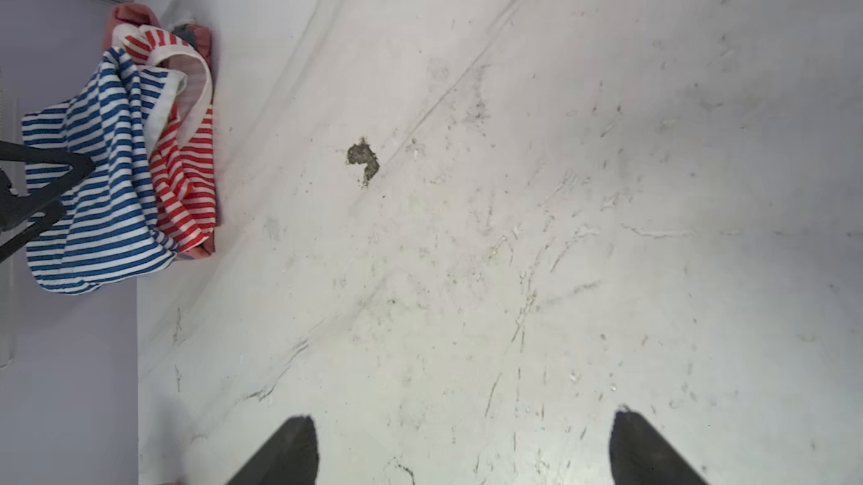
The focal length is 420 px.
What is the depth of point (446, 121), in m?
0.208
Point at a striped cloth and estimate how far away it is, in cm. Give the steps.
Location: (106, 245)
Opposite edges: (94, 288), (106, 52)
Size in the image = √((106 - 94)² + (288 - 52)²) = 236 px
True size ≈ 19.2 cm
Distance from the camera = focal length · true size / size in the image = 420 · 19.2 / 236 = 34.2 cm
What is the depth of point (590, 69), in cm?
16.0
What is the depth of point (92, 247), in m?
0.359
